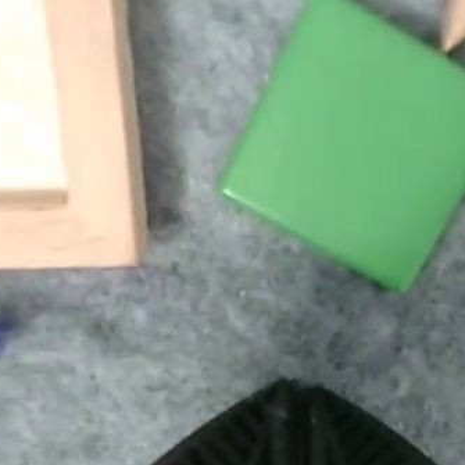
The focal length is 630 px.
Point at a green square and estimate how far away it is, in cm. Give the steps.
Pixel: (369, 133)
Edge pixels: (304, 239), (419, 40)
Apparent span = √((419 - 304)² + (239 - 40)²) = 230 px
True span ≈ 3.4 cm
Depth = focal length × true span / apparent span = 630 × 3.4 / 230 = 9.3 cm
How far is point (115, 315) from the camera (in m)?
0.11
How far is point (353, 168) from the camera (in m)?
0.10
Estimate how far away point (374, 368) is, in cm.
11.5
